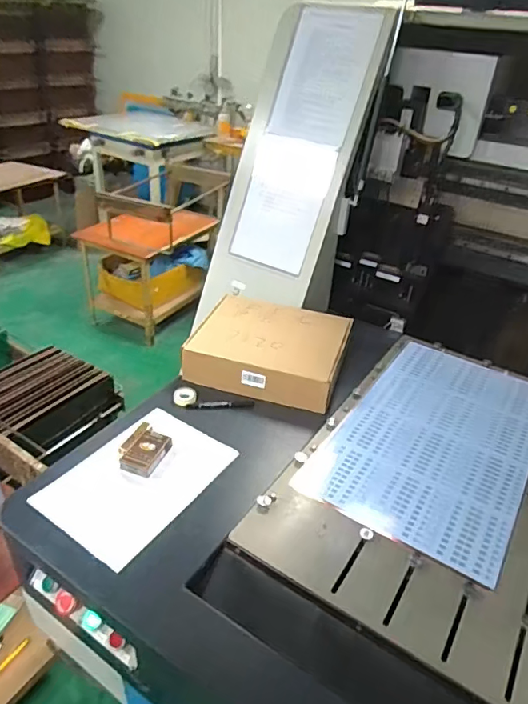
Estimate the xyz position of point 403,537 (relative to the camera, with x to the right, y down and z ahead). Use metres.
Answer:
(0.218, 0.289, 0.802)

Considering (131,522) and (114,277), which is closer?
(131,522)

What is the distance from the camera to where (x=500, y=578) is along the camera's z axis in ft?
2.482

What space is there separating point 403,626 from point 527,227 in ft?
3.660

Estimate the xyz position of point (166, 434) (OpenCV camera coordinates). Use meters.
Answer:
(-0.185, 0.158, 0.981)

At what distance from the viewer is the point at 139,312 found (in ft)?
8.710

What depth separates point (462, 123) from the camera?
4.288 ft

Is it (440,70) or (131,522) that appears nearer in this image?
(131,522)

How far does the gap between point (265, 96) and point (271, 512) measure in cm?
101.7

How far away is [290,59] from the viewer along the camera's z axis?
1.253 meters

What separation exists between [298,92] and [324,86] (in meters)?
0.065

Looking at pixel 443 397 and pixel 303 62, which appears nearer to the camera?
pixel 443 397

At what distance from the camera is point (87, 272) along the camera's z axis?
2761 mm

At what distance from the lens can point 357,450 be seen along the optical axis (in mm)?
966

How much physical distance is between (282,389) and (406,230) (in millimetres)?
631

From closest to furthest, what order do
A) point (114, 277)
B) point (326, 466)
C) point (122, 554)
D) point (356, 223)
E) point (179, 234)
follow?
point (122, 554), point (326, 466), point (356, 223), point (179, 234), point (114, 277)

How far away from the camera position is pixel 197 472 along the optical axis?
3.005 ft

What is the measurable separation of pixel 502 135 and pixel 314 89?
492 mm

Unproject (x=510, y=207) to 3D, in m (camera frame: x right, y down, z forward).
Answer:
(0.661, -0.387, 1.377)

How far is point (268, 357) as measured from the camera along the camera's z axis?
3.597 feet

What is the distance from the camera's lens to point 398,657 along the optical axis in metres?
0.669

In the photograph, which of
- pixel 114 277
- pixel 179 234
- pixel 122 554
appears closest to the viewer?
pixel 122 554

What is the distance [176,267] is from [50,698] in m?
1.980
